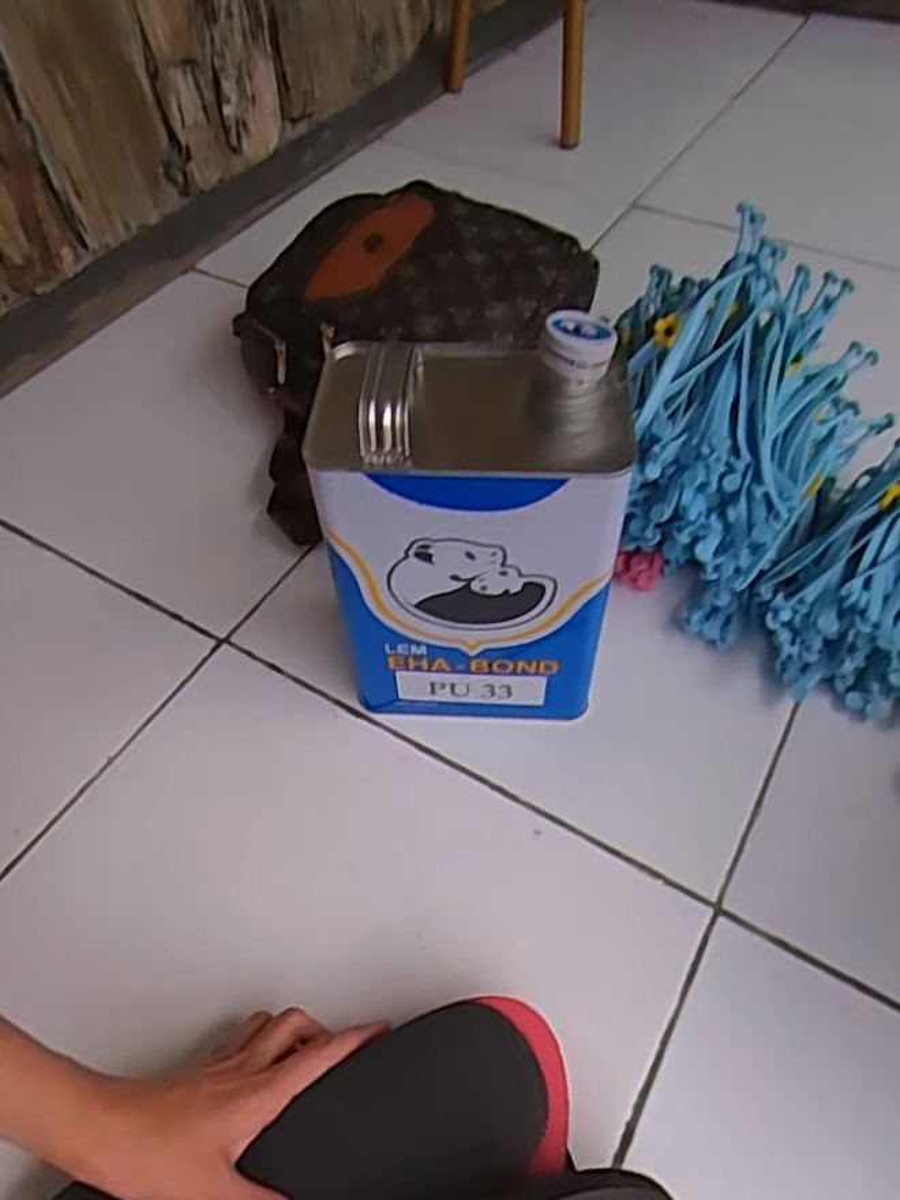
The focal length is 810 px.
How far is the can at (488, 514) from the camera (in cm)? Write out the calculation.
Edge pixels: (559, 311), (559, 719)
True size ≈ 25.9 cm
Size in the image = 719 - 311 = 408 px
Distance = focal length * true size / size in the image = 810 * 25.9 / 408 = 51.4 cm
